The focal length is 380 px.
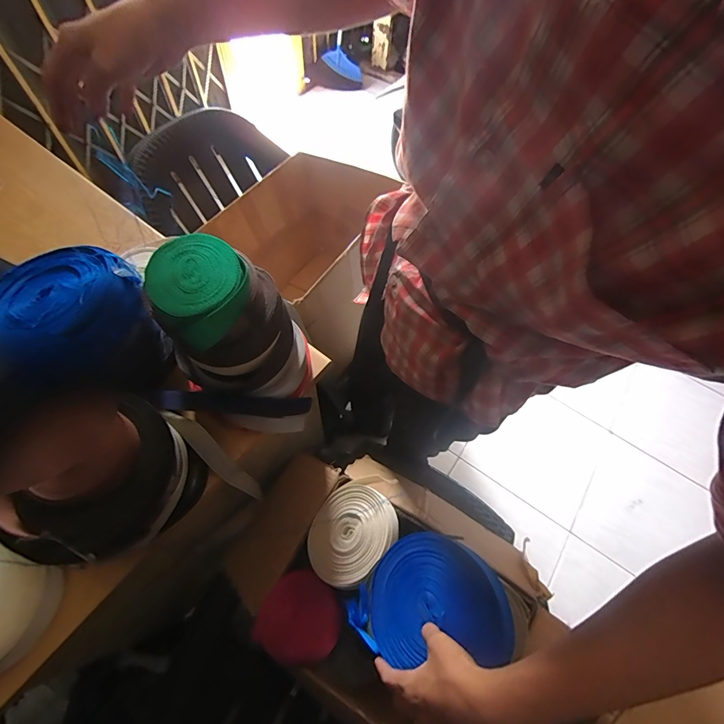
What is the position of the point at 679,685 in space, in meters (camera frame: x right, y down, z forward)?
(0.217, 0.221, 0.261)

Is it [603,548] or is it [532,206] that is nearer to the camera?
[532,206]

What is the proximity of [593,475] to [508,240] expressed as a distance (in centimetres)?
133.2

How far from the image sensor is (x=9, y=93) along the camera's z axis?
3.668 ft

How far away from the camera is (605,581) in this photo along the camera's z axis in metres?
1.10

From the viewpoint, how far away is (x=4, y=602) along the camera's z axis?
408mm

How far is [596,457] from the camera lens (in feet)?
4.30

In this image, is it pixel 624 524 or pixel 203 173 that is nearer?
pixel 203 173

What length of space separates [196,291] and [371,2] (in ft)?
1.02

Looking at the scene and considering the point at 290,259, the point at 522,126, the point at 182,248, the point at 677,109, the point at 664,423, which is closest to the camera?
the point at 677,109

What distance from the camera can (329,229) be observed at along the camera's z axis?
4.019ft

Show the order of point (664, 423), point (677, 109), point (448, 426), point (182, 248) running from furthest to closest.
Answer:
point (664, 423), point (448, 426), point (182, 248), point (677, 109)

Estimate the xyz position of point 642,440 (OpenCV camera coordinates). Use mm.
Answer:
(981, 276, 1336)

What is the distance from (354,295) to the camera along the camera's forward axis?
875 mm

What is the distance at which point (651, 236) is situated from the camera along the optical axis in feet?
0.56

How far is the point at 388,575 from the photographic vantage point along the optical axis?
481 mm

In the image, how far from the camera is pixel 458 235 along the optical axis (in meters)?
0.28

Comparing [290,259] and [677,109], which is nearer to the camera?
[677,109]

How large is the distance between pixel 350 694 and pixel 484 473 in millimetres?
966

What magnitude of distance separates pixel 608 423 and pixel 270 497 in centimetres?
122.5

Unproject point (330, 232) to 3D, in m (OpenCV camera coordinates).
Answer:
(-0.102, -0.418, 1.232)

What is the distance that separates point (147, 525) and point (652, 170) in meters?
0.46

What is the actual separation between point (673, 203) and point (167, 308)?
14.03 inches
